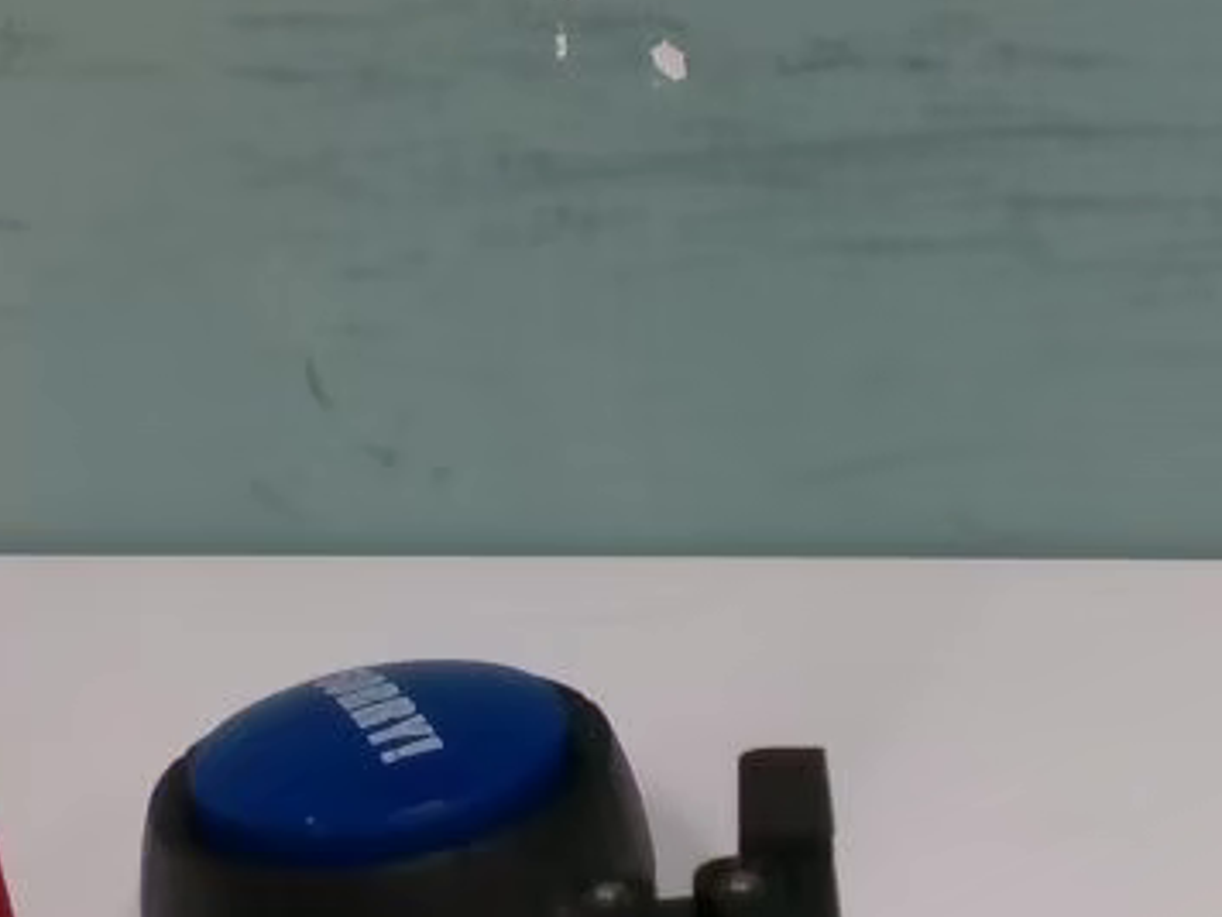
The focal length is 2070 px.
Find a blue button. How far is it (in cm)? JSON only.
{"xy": [389, 760], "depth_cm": 33.6}
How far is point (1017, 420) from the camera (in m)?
0.493
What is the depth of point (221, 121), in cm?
52.3
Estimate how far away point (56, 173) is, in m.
0.540
